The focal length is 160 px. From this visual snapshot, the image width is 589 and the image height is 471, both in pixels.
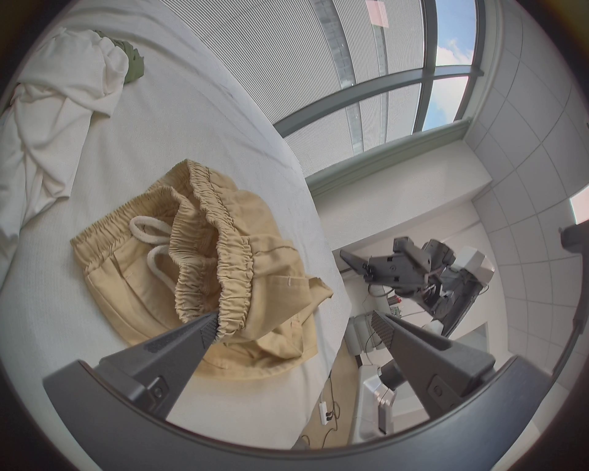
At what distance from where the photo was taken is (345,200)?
77.80 inches

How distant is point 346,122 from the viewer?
128.2 cm

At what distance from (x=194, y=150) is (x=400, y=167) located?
7.616 ft

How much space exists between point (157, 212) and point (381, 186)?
2197mm

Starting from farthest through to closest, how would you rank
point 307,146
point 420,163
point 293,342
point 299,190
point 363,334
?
1. point 363,334
2. point 420,163
3. point 307,146
4. point 299,190
5. point 293,342

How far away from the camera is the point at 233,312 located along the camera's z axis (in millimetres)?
86

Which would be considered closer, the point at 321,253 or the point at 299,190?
the point at 321,253

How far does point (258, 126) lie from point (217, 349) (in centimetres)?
81.8

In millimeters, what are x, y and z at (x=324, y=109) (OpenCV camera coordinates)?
(251, -1032, 1086)

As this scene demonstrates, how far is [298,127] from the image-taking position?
1207 millimetres

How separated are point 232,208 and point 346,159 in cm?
194.3

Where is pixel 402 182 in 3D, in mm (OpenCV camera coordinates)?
(1380, -683, 1741)

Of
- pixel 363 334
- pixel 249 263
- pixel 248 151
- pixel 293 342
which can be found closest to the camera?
pixel 249 263

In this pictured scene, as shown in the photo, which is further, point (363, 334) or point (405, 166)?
point (363, 334)

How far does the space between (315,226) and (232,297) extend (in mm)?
843

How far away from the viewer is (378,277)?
9.66 inches

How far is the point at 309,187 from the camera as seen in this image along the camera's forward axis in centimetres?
189.8

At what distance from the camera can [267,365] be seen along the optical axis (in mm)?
164

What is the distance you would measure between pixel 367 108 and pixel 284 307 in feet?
5.769

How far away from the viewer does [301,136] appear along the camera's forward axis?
1.337 meters

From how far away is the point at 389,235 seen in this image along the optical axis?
7.131 feet

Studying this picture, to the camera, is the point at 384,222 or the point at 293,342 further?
the point at 384,222

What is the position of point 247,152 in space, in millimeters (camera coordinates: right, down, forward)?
(-135, -242, 420)
